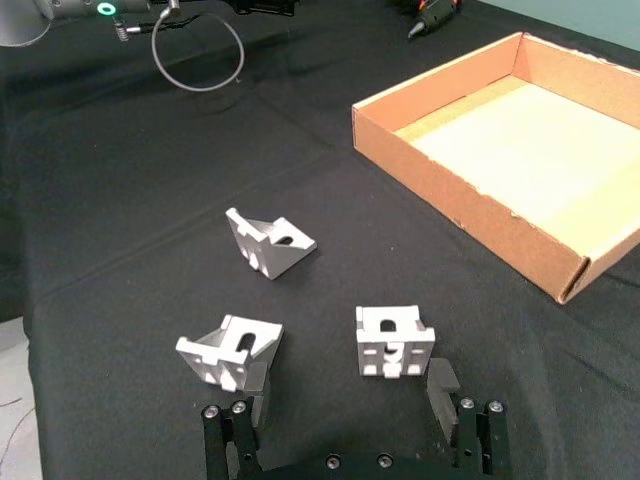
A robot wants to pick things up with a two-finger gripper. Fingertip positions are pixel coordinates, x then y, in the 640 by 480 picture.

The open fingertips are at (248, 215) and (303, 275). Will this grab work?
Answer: Yes

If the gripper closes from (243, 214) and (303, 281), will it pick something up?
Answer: Yes

